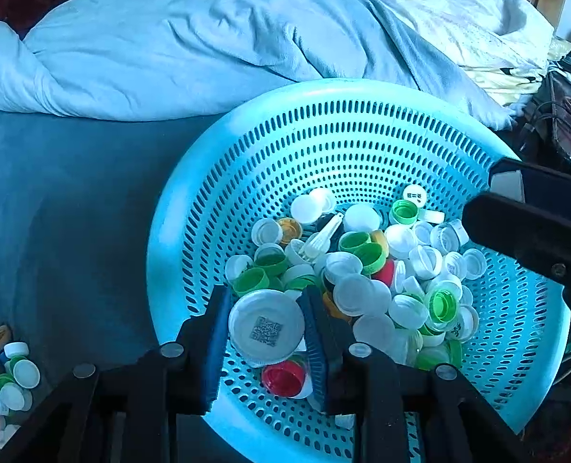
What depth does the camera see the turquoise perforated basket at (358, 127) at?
It's about 309 millimeters away.
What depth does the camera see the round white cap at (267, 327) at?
It's about 107 millimeters away.
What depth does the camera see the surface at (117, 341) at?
It's about 239 millimeters away.
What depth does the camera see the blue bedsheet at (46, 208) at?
It's about 324 millimeters away.
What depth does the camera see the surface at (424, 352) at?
It's about 218 millimeters away.
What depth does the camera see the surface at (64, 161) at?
It's about 373 millimeters away.
